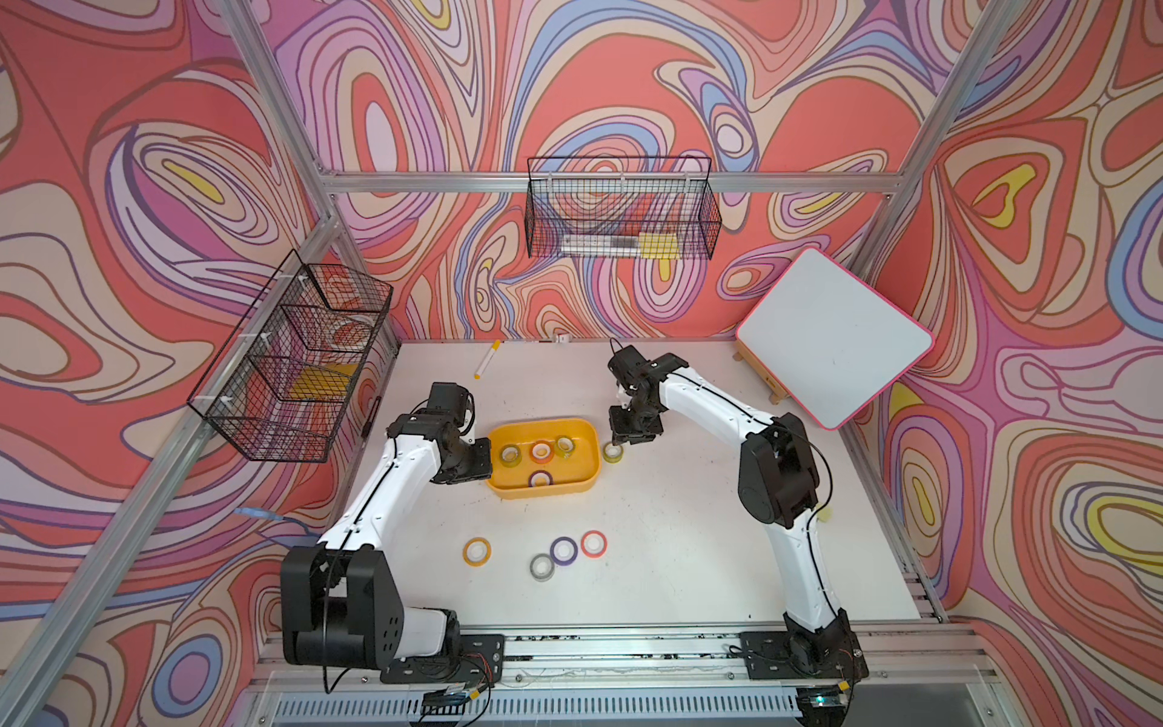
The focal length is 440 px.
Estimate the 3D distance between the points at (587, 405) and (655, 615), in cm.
48.2
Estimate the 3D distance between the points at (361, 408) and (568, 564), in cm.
64.7
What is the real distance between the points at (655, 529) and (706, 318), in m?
0.605
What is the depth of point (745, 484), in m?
0.590
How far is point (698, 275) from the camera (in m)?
1.119
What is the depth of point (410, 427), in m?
0.602
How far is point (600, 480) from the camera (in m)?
0.962
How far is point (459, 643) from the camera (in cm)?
69.6
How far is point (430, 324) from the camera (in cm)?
121.8
